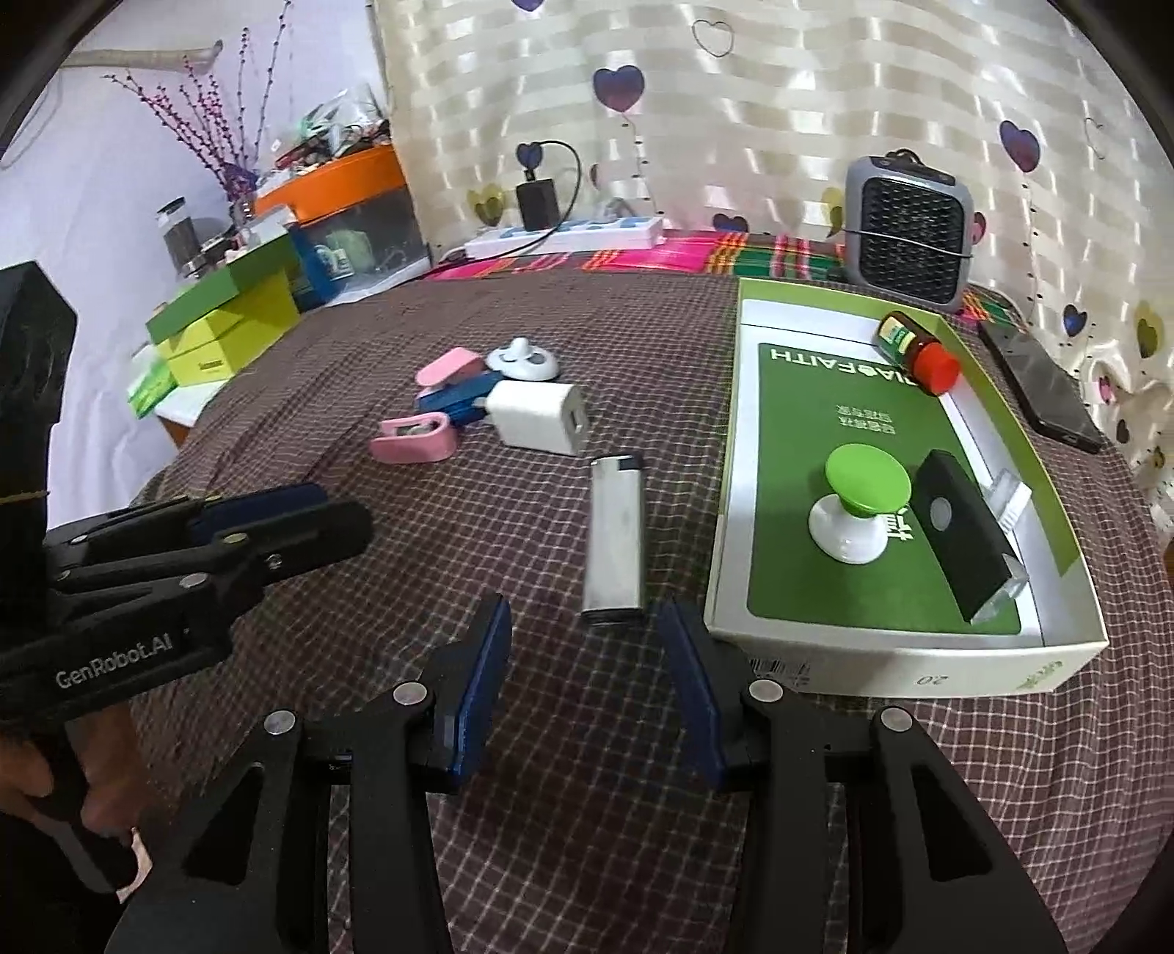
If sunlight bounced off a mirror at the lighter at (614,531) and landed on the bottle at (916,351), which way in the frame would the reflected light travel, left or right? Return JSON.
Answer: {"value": "right"}
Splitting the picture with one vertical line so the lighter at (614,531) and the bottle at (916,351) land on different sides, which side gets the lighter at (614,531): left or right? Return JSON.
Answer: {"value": "left"}
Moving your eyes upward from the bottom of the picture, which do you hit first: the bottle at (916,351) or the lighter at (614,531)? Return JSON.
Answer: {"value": "the lighter"}
